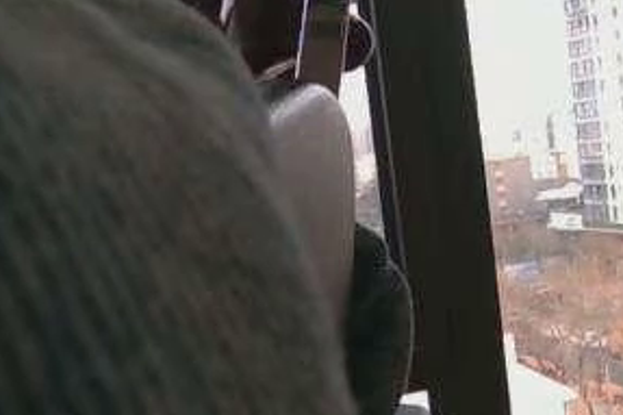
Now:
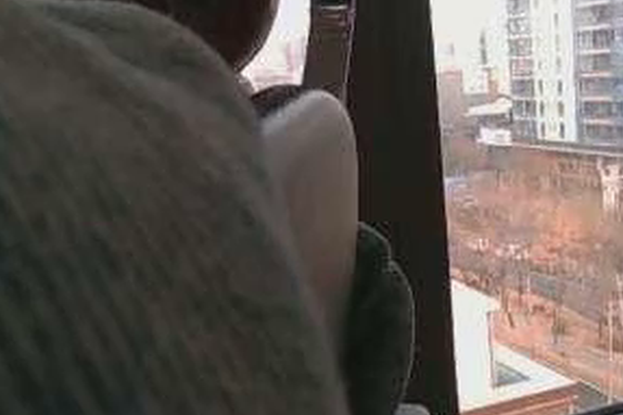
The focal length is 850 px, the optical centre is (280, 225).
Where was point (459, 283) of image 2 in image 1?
[533, 370]
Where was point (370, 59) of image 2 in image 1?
[435, 147]
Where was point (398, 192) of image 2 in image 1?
[467, 277]
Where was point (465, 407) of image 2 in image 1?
out of view
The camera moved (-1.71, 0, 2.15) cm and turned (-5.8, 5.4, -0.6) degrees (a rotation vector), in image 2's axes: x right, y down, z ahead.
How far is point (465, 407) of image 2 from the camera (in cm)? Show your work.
Match in image 1: out of view, so can't triangulate
Estimated depth: about 141.5 cm
